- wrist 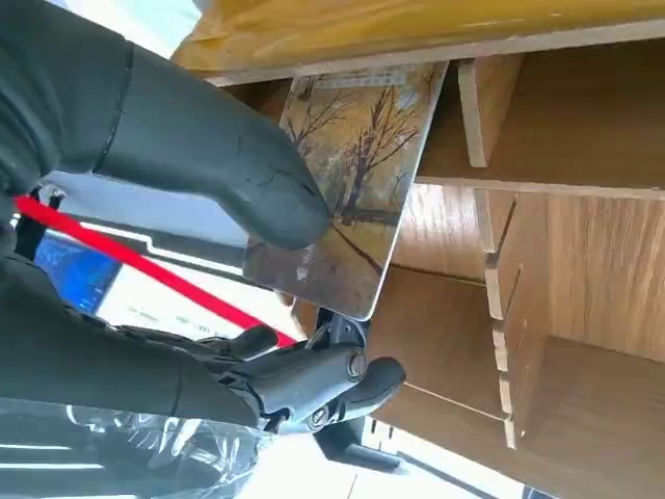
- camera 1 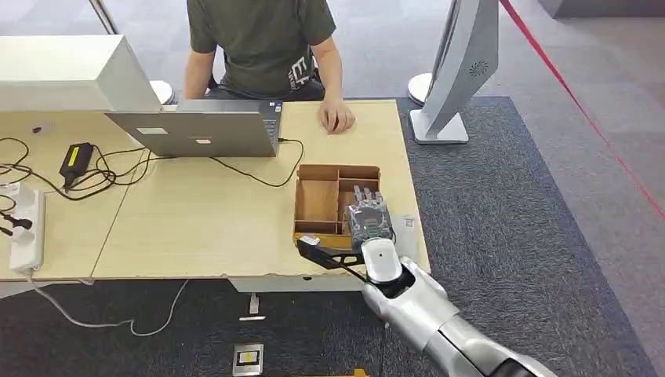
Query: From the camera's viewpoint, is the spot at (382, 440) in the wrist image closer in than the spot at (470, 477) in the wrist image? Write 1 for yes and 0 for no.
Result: 1
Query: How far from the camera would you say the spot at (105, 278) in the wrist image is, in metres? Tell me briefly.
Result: 5.62 m or so.
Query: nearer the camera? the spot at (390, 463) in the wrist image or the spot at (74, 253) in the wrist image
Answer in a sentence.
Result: The spot at (390, 463) in the wrist image is closer.
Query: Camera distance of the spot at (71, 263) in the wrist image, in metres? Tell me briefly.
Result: 6.31 m.
